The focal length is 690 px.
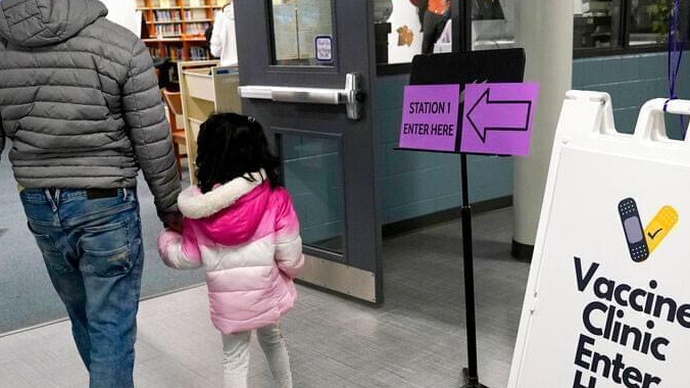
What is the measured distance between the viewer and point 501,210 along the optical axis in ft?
16.1

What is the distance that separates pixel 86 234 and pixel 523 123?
50.0 inches

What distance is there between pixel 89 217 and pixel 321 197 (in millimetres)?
1738

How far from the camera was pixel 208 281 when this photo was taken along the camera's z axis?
2063 millimetres

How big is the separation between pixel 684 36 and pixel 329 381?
14.7ft

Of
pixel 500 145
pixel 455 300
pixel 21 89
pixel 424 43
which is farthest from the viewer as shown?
pixel 424 43

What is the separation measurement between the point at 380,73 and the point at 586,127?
2307 millimetres

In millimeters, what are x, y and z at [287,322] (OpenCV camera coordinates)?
(-262, 580, 3121)

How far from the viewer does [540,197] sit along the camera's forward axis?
3.78m

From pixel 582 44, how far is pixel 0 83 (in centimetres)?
414

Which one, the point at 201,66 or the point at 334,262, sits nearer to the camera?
the point at 334,262

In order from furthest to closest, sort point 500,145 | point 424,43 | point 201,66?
point 201,66
point 424,43
point 500,145

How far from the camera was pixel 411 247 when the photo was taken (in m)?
4.16

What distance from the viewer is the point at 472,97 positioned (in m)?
2.15

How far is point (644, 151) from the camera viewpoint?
67.5 inches

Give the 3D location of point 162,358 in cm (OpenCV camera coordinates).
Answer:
(-75, 68, 281)

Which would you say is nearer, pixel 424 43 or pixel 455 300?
pixel 455 300

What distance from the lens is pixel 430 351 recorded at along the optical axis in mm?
2796

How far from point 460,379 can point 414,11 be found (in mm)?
2843

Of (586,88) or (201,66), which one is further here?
(201,66)

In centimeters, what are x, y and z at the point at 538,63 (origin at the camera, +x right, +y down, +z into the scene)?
(99, -67, 361)

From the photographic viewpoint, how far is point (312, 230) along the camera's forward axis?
3541 millimetres

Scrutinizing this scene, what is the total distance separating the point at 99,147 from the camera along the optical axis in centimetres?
182
